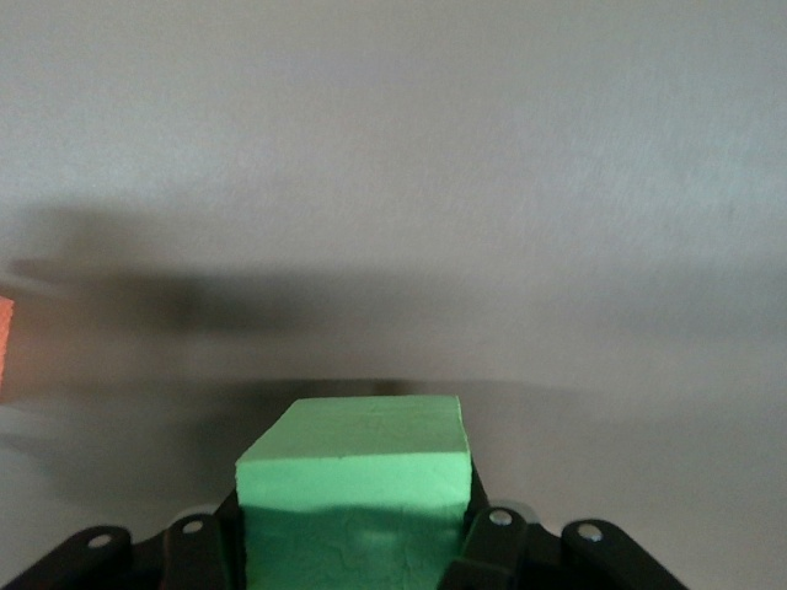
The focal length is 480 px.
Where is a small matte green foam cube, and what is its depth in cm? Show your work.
Position in the image: (353, 488)
Opposite edges: (237, 492), (469, 492)
Size in the image = 469 - 237 = 232 px
Actual size ~ 5.6 cm
Distance from the camera = focal length * actual size / size in the image = 480 * 5.6 / 232 = 11.6 cm
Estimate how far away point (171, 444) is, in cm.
23.3
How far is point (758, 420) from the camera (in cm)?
19.8
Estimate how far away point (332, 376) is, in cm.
21.9
